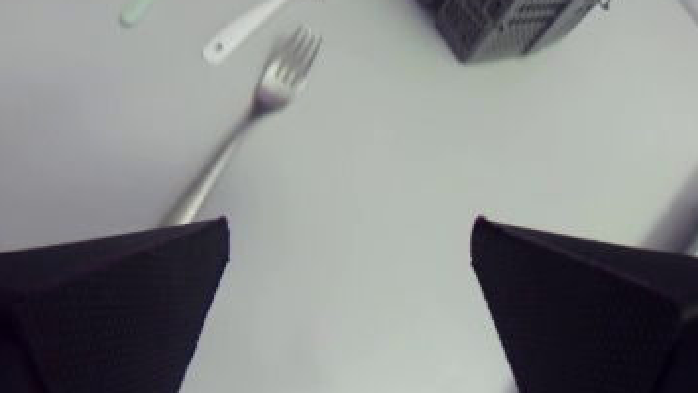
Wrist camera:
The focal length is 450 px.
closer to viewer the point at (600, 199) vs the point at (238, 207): The point at (238, 207)
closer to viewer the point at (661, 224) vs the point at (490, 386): The point at (490, 386)
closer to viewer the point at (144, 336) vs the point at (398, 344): The point at (144, 336)
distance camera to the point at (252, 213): 9.8 inches
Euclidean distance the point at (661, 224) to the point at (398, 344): 10.4 inches
